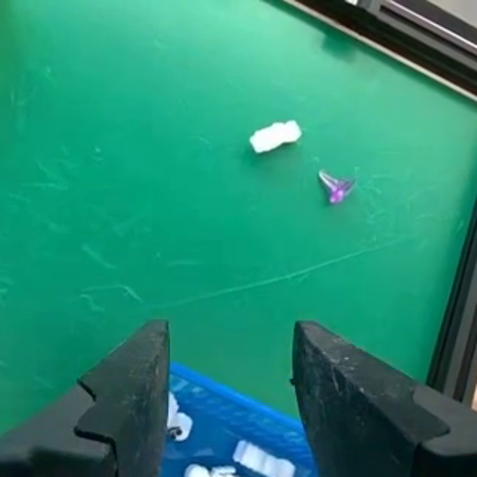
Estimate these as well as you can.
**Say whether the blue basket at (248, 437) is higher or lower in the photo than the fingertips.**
Lower.

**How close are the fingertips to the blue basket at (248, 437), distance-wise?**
16.7cm.

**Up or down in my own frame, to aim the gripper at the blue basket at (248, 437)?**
Down.

